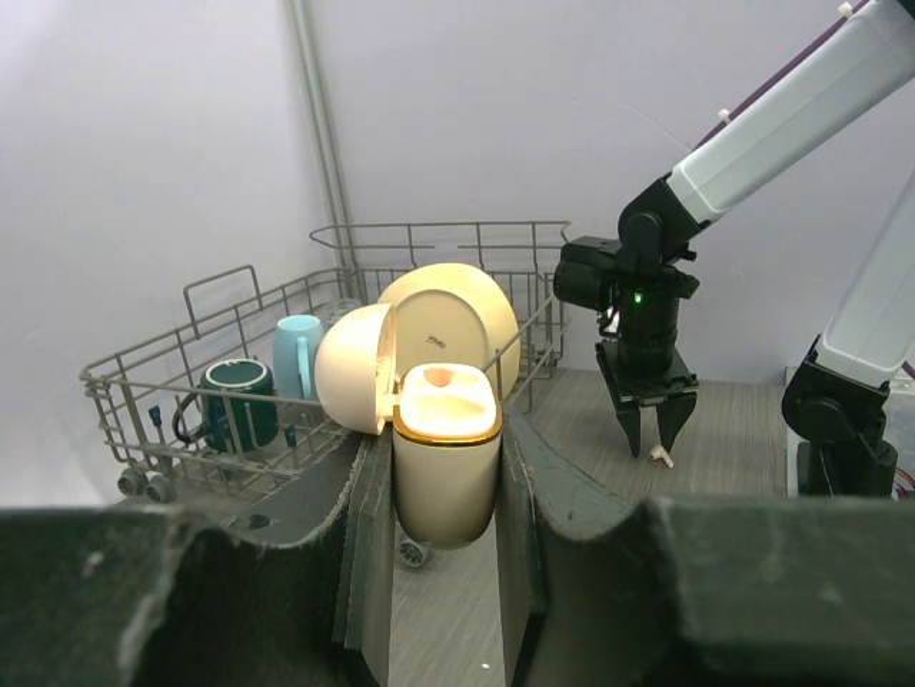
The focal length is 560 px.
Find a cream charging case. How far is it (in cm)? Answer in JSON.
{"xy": [443, 411], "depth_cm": 11.4}
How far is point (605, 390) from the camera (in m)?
0.78
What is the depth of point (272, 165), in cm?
88.2
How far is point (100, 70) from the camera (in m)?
0.64
